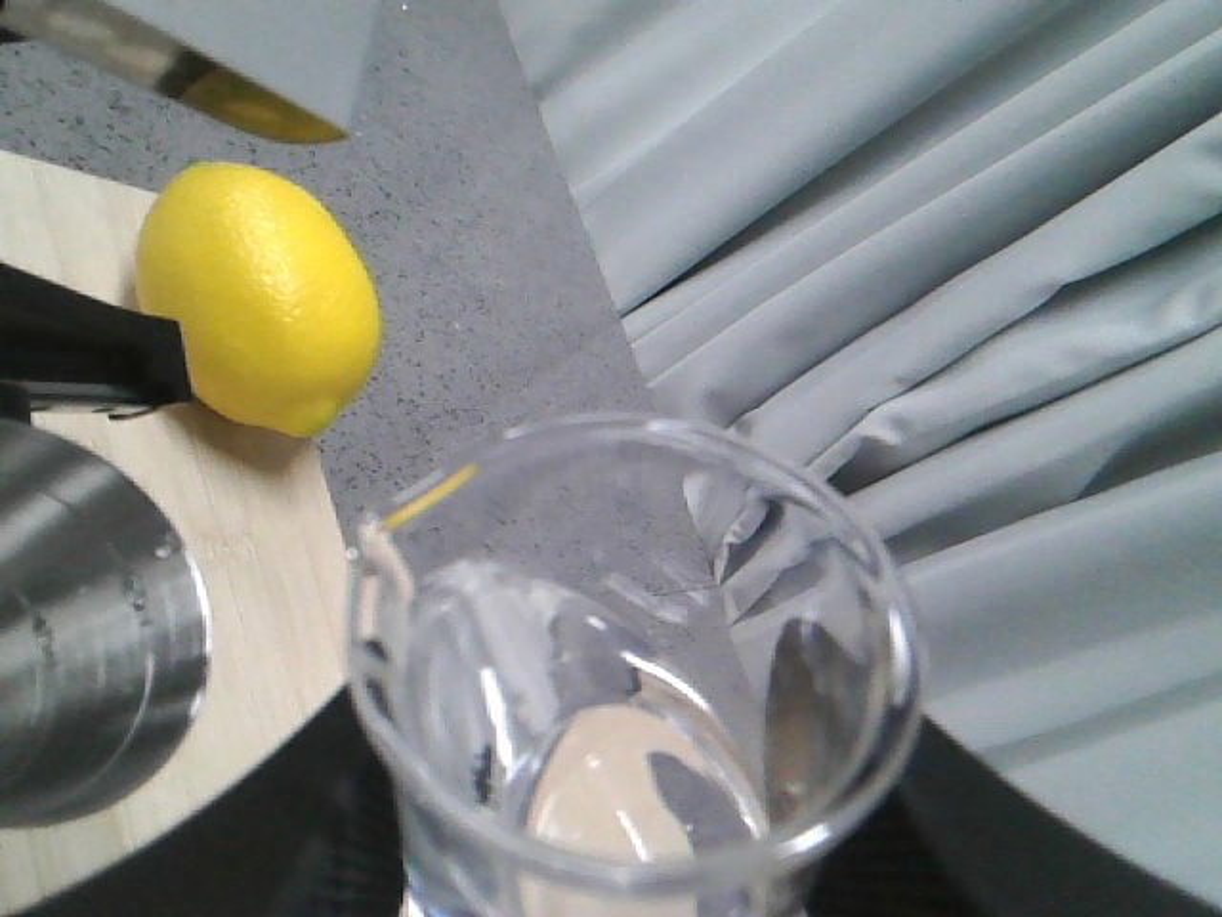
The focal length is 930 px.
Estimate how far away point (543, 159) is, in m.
0.679
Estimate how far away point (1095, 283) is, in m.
0.508
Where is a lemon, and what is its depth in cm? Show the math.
Pixel: (243, 258)
Opposite edges: (182, 173), (334, 415)
Span in the image = √((334 − 182)² + (415 − 173)²) = 286 px
Physical span ≈ 8.3 cm
Depth = focal length × physical span ÷ span in the image = 930 × 8.3 ÷ 286 = 27.0 cm
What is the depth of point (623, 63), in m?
0.701
